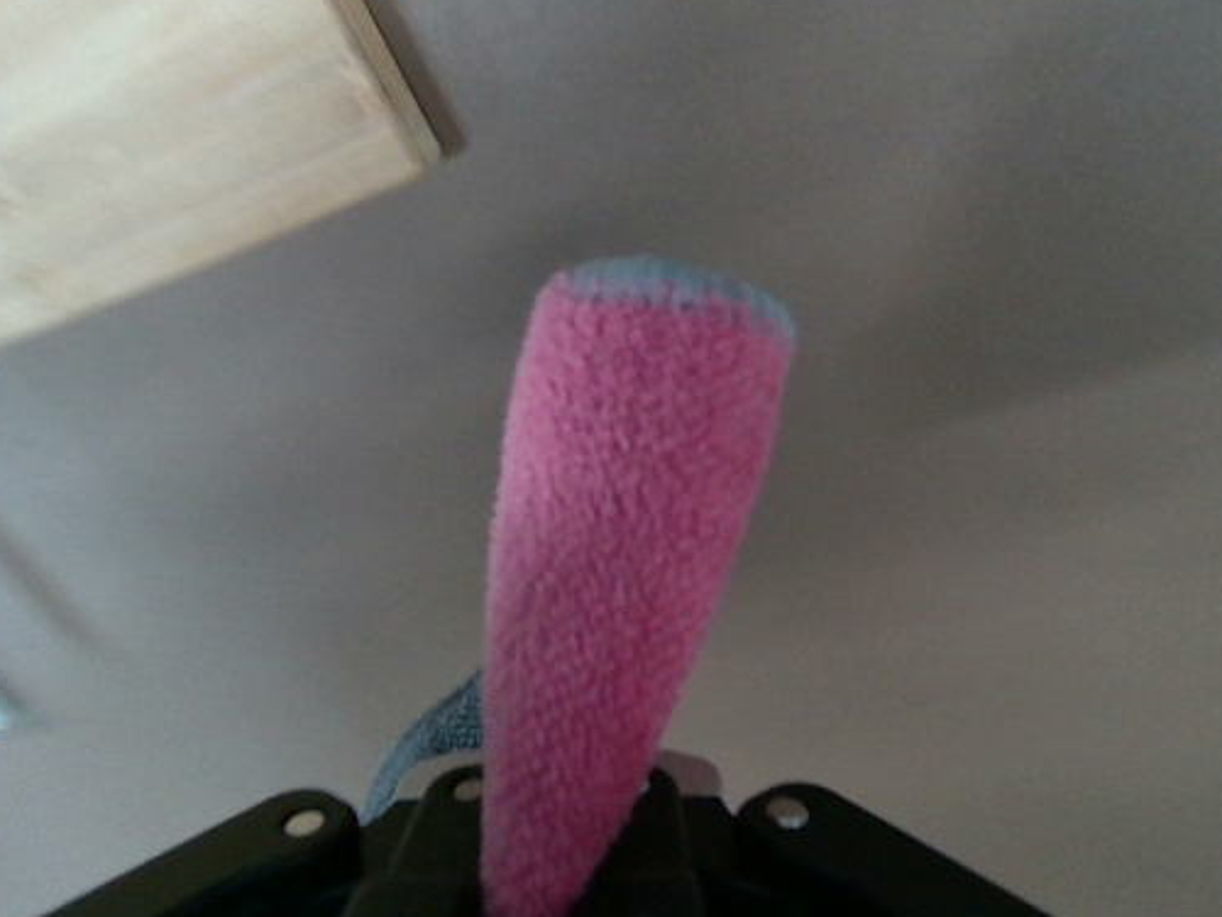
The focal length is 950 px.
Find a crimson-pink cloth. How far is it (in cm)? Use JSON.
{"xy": [651, 368], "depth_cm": 12.2}
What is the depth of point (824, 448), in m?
0.327
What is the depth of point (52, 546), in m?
0.500
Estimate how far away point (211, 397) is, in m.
0.401
